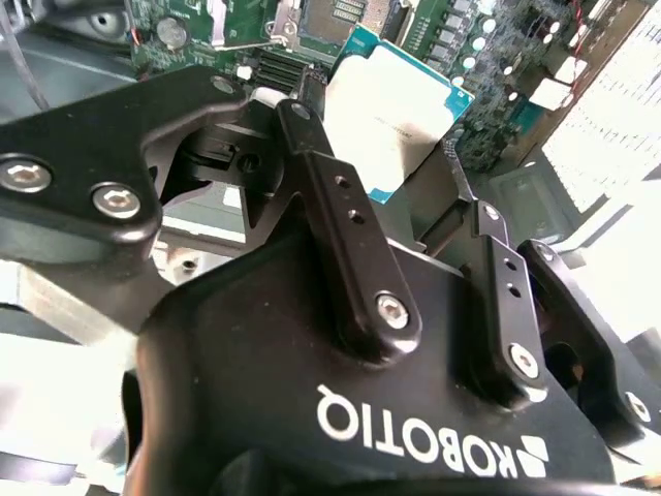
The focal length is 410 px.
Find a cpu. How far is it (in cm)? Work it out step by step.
Position in the image: (398, 109)
Edges: (328, 86), (430, 151)
Size in pixels = sqrt((430 - 328)^2 + (151 - 86)^2) = 121 px
True size ≈ 4.1 cm
Distance = focal length * true size / size in pixels = 410 * 4.1 / 121 = 13.9 cm
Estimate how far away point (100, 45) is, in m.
0.308
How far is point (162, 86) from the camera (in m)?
0.083
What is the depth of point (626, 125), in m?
0.235
